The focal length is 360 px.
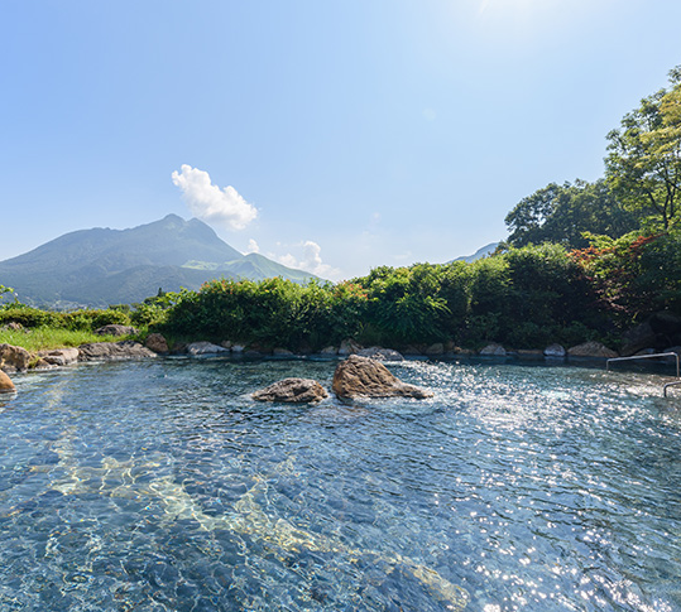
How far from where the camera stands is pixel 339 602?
3605 millimetres

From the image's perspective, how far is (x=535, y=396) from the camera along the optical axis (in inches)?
502

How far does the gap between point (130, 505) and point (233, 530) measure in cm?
172

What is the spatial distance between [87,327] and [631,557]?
3070 cm

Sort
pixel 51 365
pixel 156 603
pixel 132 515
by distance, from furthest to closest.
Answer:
pixel 51 365 > pixel 132 515 > pixel 156 603

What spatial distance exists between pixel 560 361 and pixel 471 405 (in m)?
14.1

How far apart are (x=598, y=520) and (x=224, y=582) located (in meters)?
4.93

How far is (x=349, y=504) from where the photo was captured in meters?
5.47

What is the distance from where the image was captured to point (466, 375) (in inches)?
681

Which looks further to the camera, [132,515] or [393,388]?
[393,388]

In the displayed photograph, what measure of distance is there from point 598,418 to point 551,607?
826 cm

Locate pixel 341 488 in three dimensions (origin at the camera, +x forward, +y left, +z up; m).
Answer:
(5.92, -0.01, -2.95)

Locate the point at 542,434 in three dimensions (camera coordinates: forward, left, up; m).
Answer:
(8.80, -4.83, -3.08)

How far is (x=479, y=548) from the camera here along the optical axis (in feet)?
14.7

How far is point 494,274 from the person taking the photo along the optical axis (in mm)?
27742

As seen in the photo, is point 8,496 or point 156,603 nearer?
point 156,603

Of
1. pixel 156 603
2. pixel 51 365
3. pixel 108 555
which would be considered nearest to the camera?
pixel 156 603

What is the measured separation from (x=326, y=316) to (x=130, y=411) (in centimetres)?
1645

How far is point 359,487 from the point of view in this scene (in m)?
5.98

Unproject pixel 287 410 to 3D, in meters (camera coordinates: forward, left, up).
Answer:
(10.67, 1.57, -3.07)

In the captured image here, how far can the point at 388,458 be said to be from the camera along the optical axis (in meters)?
7.24

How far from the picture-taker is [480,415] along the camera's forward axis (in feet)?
34.3

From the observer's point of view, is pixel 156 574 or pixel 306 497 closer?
pixel 156 574
